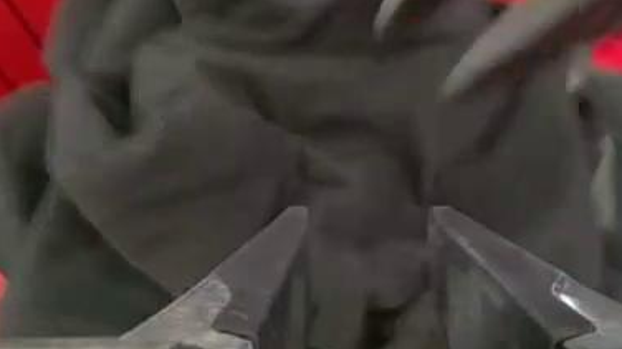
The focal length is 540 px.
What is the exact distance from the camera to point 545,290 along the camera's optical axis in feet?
0.229

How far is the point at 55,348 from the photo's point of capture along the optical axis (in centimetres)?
3.7

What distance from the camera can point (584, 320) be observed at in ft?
0.205

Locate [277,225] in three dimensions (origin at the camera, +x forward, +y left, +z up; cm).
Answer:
(9.6, 0.6, -0.9)

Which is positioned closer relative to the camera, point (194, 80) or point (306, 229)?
point (306, 229)

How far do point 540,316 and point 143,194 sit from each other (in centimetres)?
13.1

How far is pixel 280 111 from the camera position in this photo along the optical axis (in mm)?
180

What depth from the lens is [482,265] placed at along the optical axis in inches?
3.09

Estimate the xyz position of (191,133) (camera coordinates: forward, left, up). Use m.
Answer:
(0.166, 0.037, 0.013)

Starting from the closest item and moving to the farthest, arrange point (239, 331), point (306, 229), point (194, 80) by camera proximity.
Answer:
point (239, 331), point (306, 229), point (194, 80)

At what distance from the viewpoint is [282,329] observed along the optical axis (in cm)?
7.5

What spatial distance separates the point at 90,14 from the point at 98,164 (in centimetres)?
6.2

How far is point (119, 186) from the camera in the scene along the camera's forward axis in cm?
16.6

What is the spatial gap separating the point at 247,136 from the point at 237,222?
28 millimetres

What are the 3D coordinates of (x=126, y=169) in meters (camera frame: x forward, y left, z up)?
(0.166, 0.057, 0.002)

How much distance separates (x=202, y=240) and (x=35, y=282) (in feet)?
0.219

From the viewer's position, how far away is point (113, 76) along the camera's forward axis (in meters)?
0.181

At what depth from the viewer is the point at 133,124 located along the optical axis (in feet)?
0.581

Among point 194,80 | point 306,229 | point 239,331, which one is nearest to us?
point 239,331

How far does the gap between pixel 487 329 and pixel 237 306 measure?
37 millimetres

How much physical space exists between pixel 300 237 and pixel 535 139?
134 millimetres

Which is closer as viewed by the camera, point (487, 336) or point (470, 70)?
point (487, 336)

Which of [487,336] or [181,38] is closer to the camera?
[487,336]
